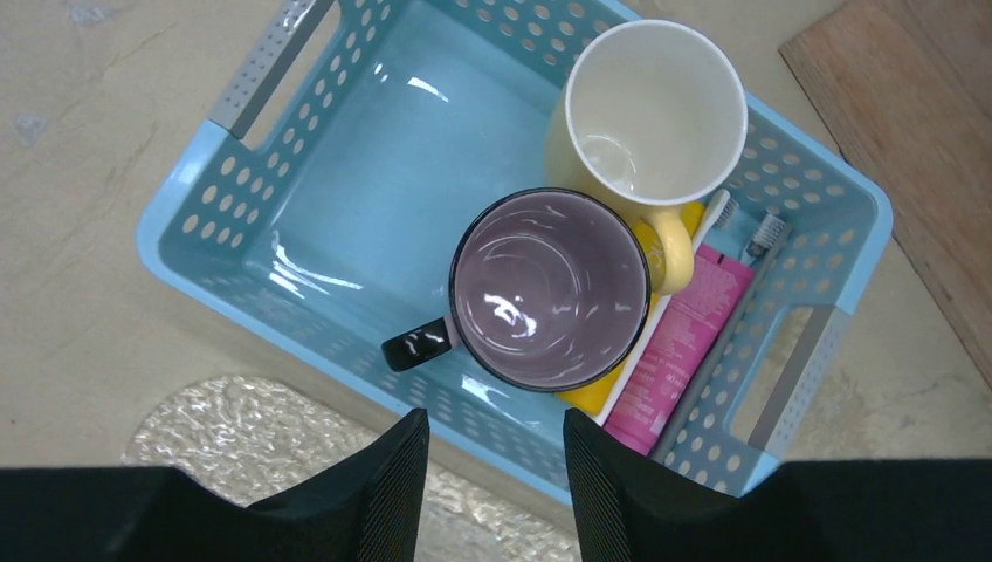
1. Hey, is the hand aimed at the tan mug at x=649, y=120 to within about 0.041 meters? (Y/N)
N.
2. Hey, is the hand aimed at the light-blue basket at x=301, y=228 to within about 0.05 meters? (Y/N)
N.
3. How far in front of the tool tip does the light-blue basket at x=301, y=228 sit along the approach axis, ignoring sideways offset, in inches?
6.0 inches.
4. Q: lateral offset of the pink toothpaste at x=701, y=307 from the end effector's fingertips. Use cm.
Right 12.2 centimeters.
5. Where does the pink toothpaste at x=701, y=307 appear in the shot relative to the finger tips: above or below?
Above.
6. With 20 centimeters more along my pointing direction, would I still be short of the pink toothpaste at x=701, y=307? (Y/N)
N.
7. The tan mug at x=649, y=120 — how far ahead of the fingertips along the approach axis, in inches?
6.2 inches.
